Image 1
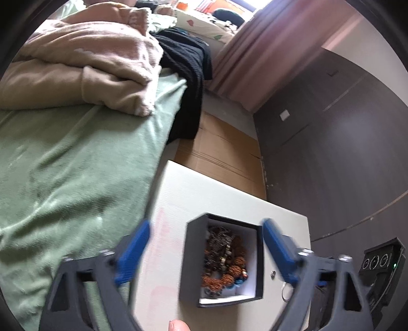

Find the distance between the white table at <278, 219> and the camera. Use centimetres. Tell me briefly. About 33.5 cm.
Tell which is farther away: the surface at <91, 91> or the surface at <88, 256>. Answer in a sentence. The surface at <91, 91> is the more distant one.
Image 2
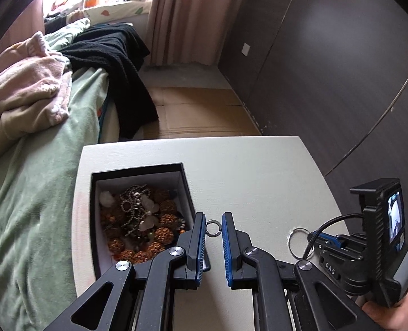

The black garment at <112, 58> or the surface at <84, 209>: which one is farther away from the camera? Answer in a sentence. My answer is the black garment at <112, 58>.
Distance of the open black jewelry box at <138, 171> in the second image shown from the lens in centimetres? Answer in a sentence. I'd say 17.6 cm.
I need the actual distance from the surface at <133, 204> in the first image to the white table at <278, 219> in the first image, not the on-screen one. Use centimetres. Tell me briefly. Roughly 31.1 cm.
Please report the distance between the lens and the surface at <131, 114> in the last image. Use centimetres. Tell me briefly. 71.2 cm, roughly.
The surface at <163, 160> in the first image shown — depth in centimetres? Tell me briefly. Looks like 78.9 cm.
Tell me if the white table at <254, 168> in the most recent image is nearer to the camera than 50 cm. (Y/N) Y
